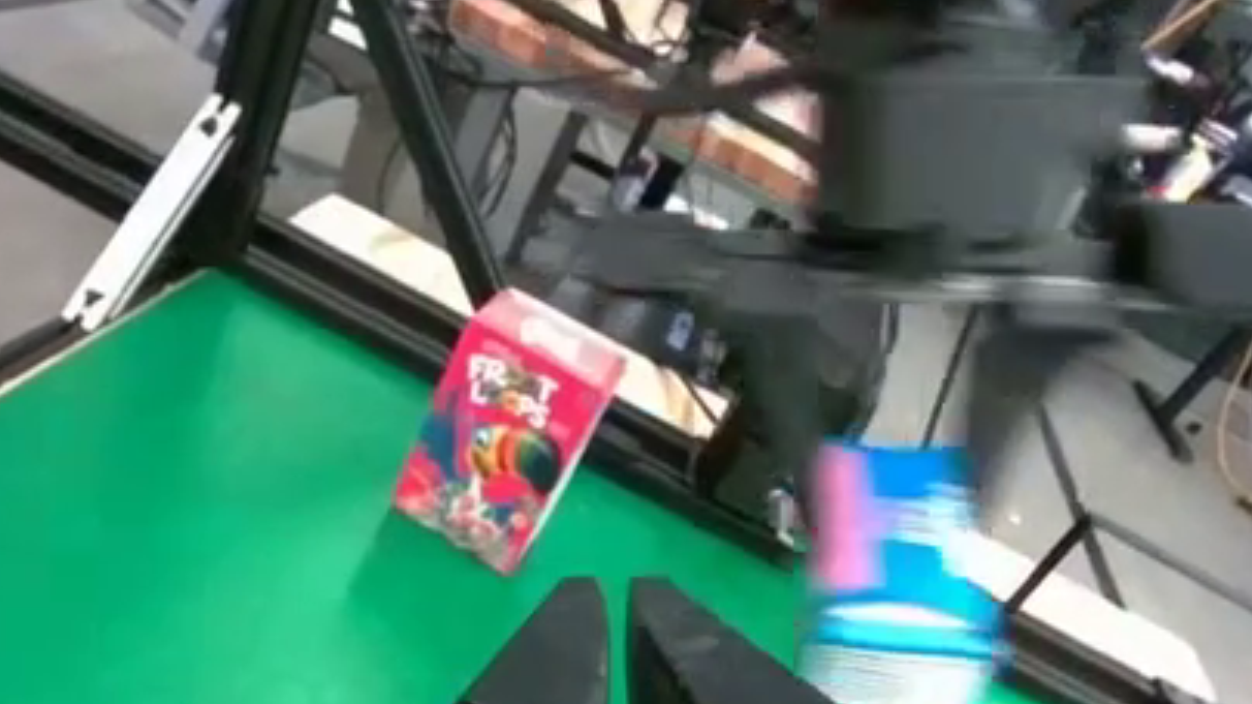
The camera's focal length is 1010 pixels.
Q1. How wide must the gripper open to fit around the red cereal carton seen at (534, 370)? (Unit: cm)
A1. About 7.5cm.

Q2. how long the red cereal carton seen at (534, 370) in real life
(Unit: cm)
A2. About 12.6cm.

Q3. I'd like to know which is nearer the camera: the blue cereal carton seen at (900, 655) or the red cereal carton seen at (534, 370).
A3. The blue cereal carton.

